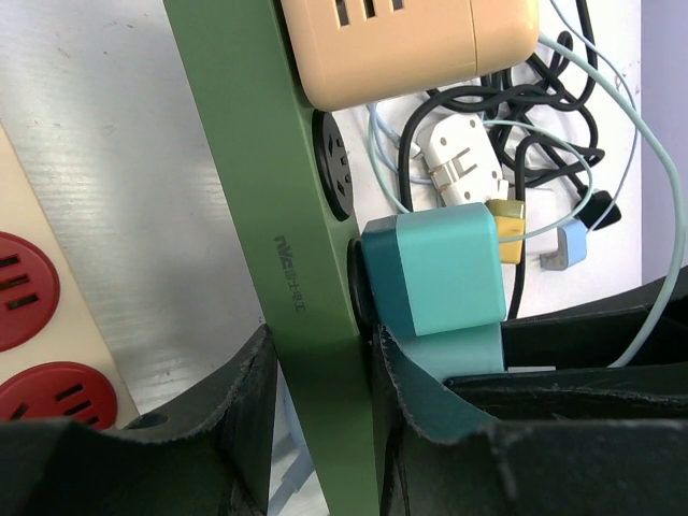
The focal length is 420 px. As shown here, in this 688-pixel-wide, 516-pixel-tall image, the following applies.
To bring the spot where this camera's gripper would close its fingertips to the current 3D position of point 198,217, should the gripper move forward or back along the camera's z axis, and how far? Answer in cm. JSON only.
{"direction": "forward", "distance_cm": 4.1}

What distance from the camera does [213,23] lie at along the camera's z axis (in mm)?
105

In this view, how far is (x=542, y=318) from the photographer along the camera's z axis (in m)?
0.160

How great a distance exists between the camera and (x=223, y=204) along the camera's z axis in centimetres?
19.7

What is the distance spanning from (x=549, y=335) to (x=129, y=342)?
0.549ft

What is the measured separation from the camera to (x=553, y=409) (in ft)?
0.413

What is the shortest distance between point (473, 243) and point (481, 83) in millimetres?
227

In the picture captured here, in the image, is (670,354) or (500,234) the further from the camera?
(500,234)

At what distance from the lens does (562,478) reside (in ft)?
0.102

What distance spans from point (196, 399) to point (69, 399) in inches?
3.08

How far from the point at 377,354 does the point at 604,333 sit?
0.298ft

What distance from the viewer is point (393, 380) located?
0.309 ft

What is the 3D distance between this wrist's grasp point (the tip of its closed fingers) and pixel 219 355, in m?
0.075

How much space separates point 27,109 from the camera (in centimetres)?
14.9

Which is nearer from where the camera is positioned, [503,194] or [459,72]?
[459,72]

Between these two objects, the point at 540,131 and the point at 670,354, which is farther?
the point at 540,131

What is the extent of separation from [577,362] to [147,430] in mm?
150

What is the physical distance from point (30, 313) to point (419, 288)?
122mm

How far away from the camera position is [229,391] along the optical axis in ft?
0.288

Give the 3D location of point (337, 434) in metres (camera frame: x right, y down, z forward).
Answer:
(-0.005, 0.059, 0.143)

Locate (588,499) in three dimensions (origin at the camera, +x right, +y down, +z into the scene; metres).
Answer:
(0.017, 0.017, 0.030)

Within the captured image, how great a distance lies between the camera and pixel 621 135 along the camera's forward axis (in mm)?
540

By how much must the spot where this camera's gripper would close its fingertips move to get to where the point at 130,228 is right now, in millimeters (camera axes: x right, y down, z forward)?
(-83, -38, 23)

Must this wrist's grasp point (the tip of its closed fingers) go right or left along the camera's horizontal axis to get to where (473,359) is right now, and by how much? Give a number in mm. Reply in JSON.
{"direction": "right", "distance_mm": 50}

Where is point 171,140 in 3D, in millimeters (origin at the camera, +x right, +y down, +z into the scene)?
(-78, -53, 181)

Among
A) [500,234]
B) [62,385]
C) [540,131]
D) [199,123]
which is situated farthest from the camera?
[540,131]

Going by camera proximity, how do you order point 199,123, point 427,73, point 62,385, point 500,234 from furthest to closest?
1. point 500,234
2. point 199,123
3. point 62,385
4. point 427,73
